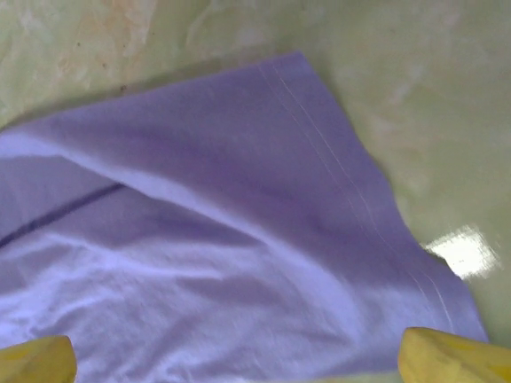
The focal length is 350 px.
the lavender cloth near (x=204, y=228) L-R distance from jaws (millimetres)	left by 17
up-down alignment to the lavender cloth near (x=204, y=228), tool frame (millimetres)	down by 26
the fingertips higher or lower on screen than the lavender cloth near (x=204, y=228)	lower
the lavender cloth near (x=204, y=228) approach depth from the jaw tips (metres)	0.12
